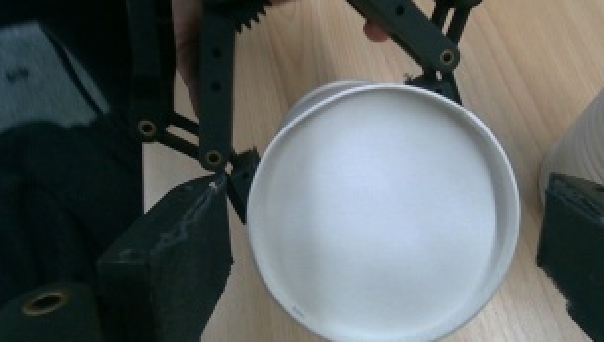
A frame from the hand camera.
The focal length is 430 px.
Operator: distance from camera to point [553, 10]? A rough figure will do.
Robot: 10 inches
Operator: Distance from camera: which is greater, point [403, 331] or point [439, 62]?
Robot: point [439, 62]
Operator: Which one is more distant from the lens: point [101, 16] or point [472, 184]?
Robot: point [101, 16]
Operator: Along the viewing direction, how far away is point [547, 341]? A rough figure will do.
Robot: 7 inches
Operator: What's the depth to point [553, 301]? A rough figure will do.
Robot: 8 inches
